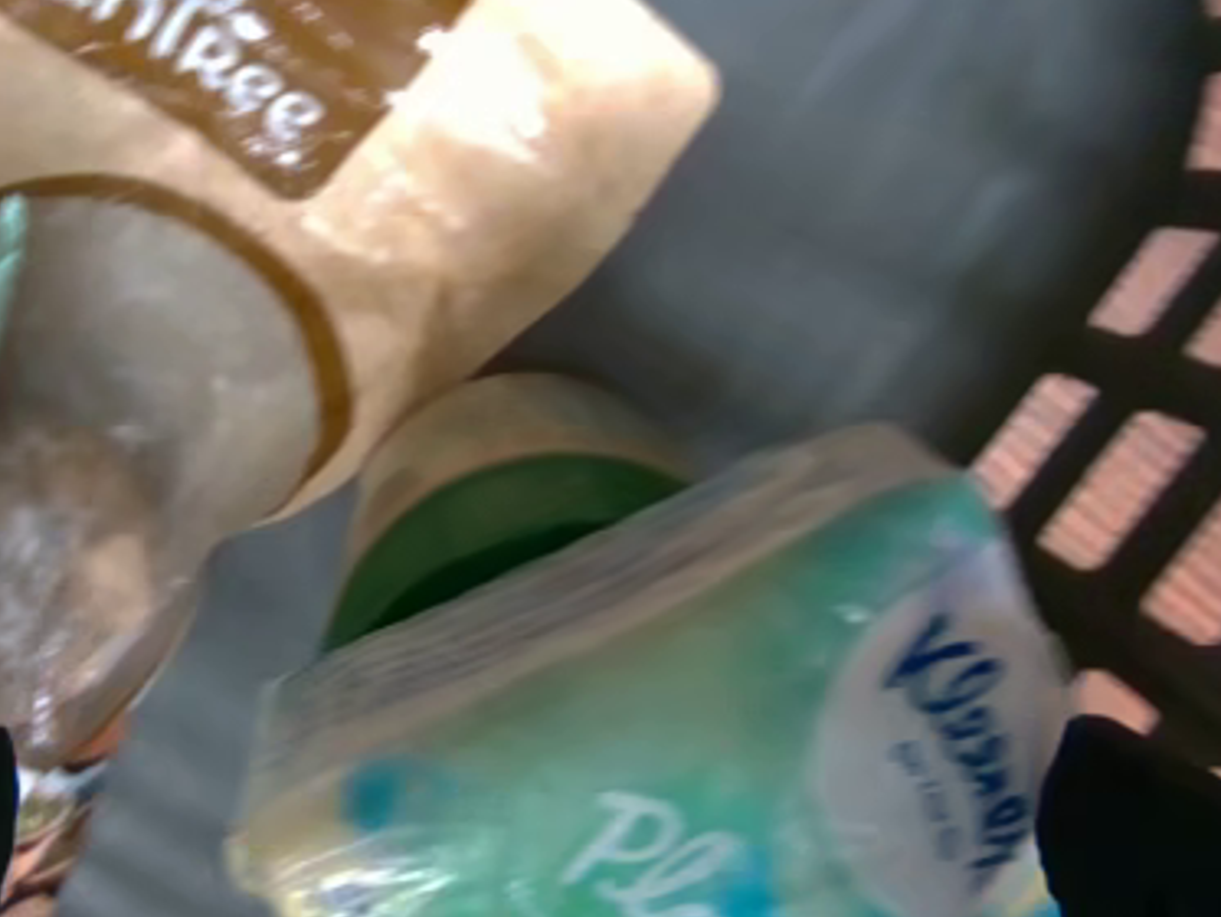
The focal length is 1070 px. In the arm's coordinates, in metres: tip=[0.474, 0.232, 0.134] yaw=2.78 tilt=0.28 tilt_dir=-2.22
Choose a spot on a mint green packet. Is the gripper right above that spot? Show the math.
Mint green packet: pixel (675, 761)
Spot straight below the gripper: (502, 765)
Gap right in the picture ≈ 0.014 m
Gap up in the picture ≈ 0.002 m
Picture right, in the arm's axes = (cos(yaw), sin(yaw)) = (cos(2.78), sin(2.78)) = (-0.935, 0.354)
Picture up, in the arm's axes = (-sin(yaw), cos(yaw)) = (-0.354, -0.935)
Move = gap right × picture right + gap up × picture up = 0.014 × (-0.935, 0.354) + 0.002 × (-0.354, -0.935) = (-0.014, 0.003) m
Goal = tip + move = (0.474, 0.232) + (-0.014, 0.003) = (0.460, 0.235) m
Distance to move = √((-0.014)² + 0.003²) = 0.014 m
Lined up (within 0.02 m)? 0.014 < 0.02, so yes
